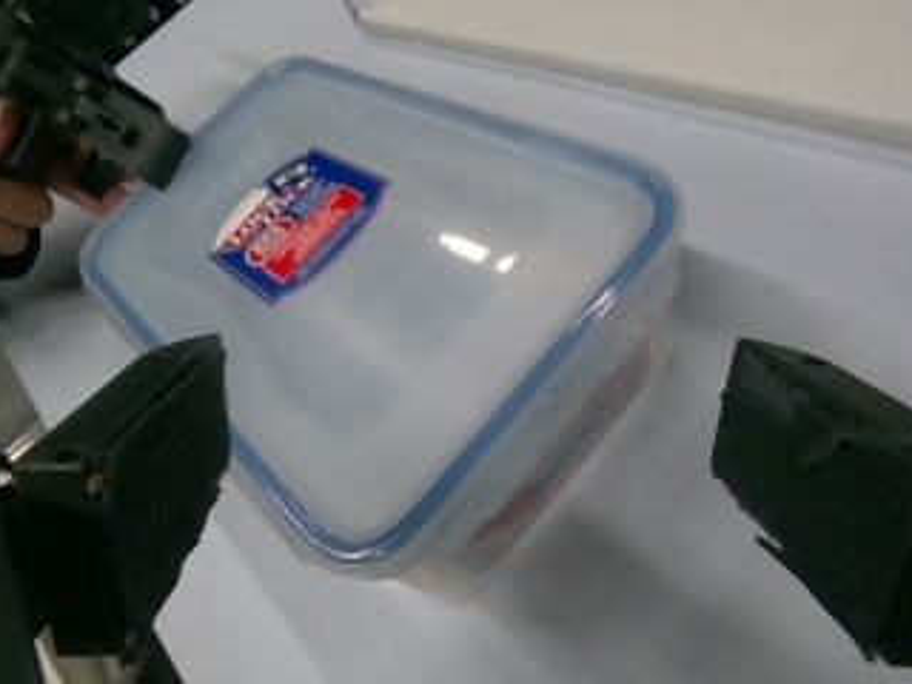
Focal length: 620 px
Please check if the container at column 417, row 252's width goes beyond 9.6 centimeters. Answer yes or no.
Yes.
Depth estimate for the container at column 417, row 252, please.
Approximately 16.6 centimeters.
